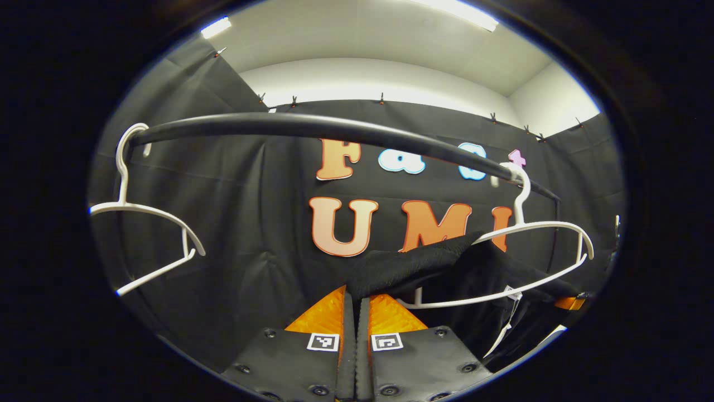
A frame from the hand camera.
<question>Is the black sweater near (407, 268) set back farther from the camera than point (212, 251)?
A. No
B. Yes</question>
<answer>A</answer>
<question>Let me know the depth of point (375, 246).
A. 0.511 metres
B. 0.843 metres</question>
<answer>B</answer>
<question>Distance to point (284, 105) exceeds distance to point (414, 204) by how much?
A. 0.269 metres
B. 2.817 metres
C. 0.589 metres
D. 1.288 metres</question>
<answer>A</answer>
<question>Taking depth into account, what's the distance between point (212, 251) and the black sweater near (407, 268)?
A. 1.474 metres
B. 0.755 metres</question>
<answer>B</answer>
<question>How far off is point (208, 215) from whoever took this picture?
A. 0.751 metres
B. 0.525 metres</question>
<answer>B</answer>
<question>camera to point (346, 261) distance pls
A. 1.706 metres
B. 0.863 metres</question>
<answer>B</answer>
